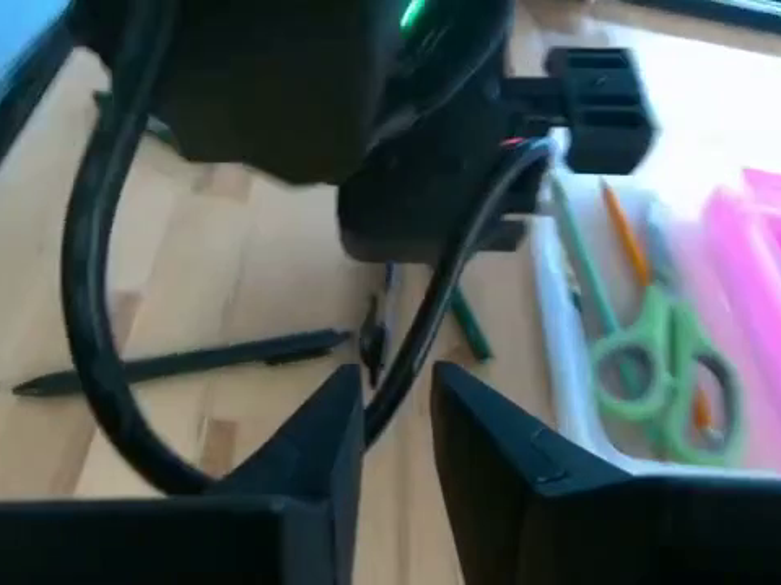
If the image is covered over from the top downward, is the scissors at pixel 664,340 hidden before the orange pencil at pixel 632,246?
no

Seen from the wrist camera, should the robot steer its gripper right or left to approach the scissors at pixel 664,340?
right

